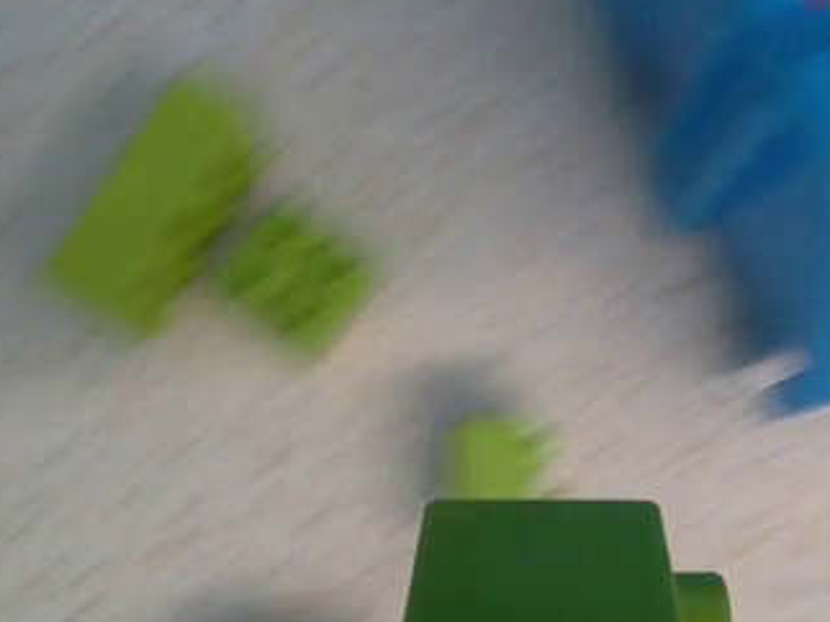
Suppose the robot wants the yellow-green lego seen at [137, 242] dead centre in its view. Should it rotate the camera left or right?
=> Left
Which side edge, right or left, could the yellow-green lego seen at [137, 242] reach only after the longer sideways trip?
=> Right
